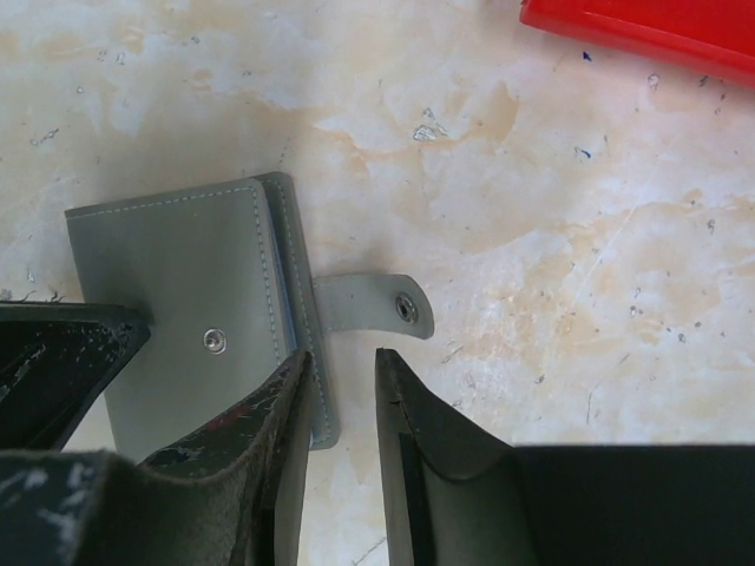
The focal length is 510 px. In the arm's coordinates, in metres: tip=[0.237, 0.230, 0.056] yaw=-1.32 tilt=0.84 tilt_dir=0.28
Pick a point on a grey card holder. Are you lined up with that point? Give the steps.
Grey card holder: at (190, 254)
Spot straight below the gripper: (351, 337)
Gap right in the image ≈ -0.055 m
Gap up in the image ≈ 0.031 m
Image right, in the arm's axes = (cos(yaw), sin(yaw)) = (cos(-1.32), sin(-1.32)) = (0.248, -0.969)
Image up, in the arm's axes = (-sin(yaw), cos(yaw)) = (0.969, 0.248)
Move = gap right × image right + gap up × image up = -0.055 × (0.248, -0.969) + 0.031 × (0.969, 0.248) = (0.016, 0.061) m
Goal = tip + move = (0.237, 0.230) + (0.016, 0.061) = (0.253, 0.291) m
Length of the move = √(0.016² + 0.061²) = 0.063 m
Lined up (within 0.02 m)? 0.063 ≥ 0.02, so no
